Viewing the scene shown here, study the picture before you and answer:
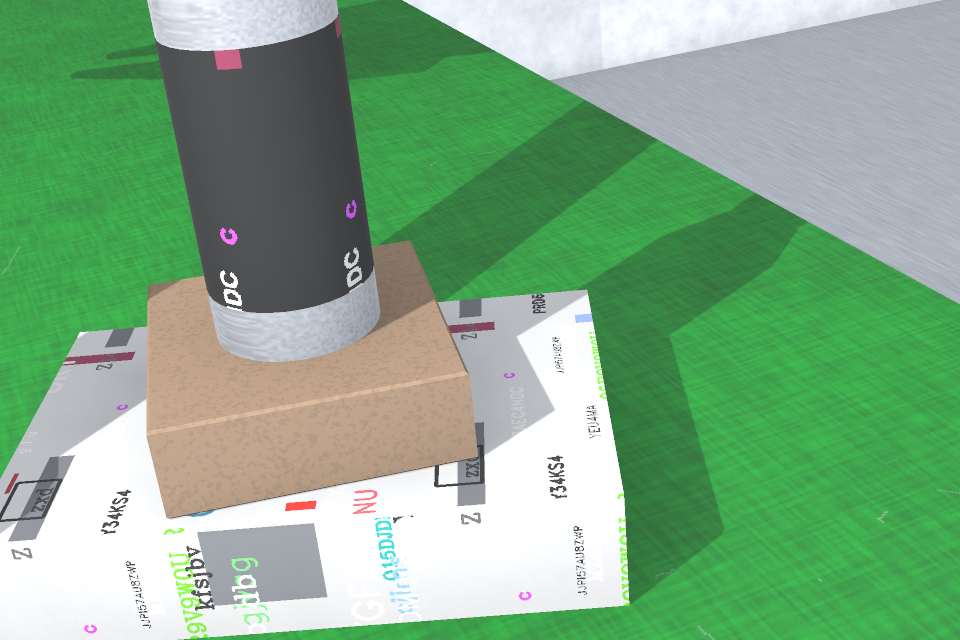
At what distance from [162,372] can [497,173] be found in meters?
0.30

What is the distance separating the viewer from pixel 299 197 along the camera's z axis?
337mm

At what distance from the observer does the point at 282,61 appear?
0.32 metres

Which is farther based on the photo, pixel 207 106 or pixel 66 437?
pixel 66 437

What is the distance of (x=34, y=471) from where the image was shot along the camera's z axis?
37.1 centimetres

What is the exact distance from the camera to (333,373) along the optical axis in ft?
1.15

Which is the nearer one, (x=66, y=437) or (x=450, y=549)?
(x=450, y=549)

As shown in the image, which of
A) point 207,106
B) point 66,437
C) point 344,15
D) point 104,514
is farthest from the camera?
point 344,15

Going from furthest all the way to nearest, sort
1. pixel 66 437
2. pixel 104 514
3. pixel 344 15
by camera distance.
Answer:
pixel 344 15 → pixel 66 437 → pixel 104 514

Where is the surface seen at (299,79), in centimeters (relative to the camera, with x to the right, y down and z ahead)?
(-4.4, -5.9, 32.5)

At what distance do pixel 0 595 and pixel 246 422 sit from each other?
0.271ft

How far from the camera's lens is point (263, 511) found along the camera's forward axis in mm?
344

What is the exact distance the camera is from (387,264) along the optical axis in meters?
0.41

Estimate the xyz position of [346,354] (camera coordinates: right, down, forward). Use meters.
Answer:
(-0.036, 0.009, 0.358)

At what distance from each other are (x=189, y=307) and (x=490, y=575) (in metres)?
0.12

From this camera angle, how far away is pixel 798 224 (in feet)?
1.82

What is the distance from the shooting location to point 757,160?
2682mm

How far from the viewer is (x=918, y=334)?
1.524 ft

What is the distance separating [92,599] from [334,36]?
160mm

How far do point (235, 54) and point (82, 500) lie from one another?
0.13 meters

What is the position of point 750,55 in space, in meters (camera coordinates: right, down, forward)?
(0.672, -0.657, 3.294)

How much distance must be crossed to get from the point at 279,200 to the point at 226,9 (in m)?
0.05
